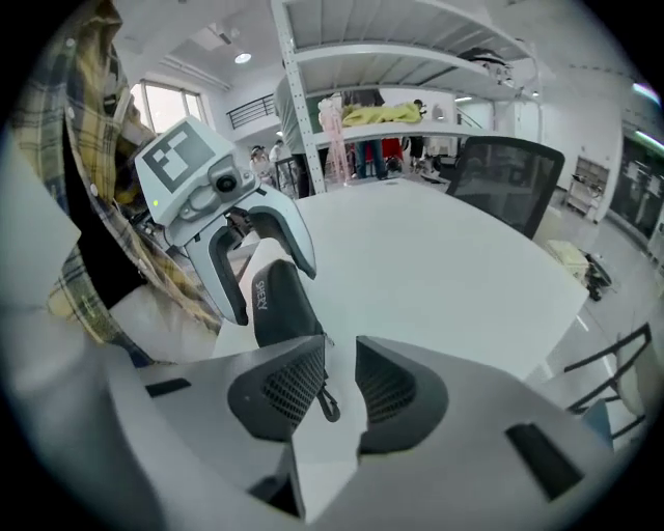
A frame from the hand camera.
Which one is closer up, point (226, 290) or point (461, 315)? point (226, 290)
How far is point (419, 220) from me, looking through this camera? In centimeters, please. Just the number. 34.1
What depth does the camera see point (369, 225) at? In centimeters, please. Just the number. 36.8
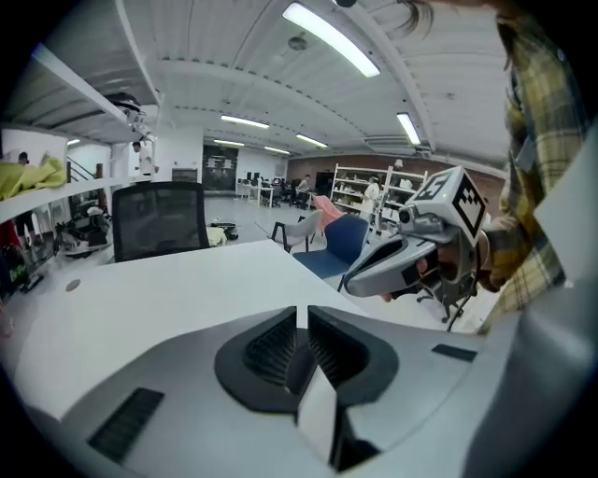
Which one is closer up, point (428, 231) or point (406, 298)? point (428, 231)
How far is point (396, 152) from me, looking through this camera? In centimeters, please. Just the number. 332.7
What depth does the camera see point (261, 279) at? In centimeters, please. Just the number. 35.2
